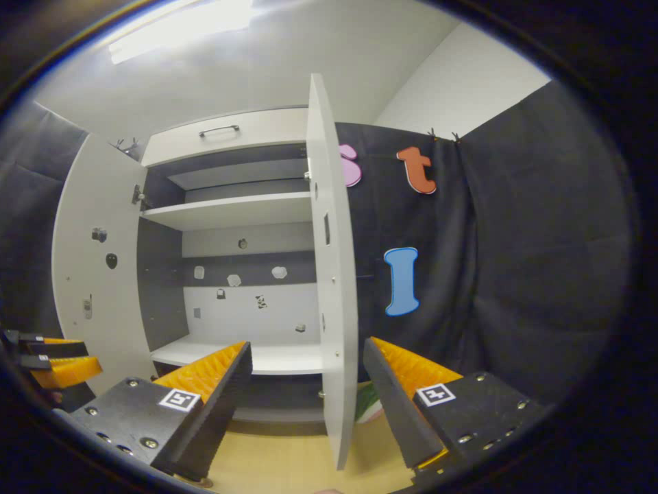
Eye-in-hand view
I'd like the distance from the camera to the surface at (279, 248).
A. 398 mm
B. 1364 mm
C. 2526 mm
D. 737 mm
D
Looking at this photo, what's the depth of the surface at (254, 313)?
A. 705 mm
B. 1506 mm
A
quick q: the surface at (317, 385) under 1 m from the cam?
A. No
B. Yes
B
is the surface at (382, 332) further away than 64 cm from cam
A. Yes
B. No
A
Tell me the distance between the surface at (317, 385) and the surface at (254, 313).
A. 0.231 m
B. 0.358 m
B
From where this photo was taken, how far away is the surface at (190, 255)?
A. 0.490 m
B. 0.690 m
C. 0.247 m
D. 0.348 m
B
